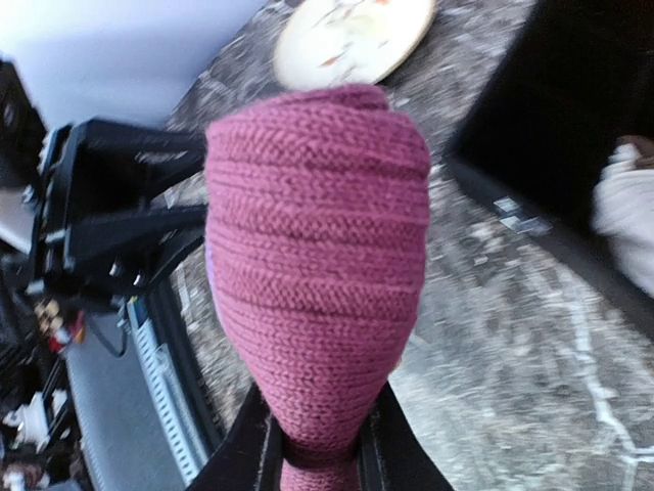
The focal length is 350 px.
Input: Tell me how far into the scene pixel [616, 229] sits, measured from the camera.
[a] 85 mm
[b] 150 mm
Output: [b] 150 mm
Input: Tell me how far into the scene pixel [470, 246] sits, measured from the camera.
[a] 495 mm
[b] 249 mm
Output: [b] 249 mm
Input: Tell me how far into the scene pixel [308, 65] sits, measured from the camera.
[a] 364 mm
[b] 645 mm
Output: [a] 364 mm
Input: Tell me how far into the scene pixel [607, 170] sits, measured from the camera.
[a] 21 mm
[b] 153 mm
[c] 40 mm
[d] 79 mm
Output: [b] 153 mm
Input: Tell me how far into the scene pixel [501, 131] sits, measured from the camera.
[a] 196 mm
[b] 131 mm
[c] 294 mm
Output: [a] 196 mm
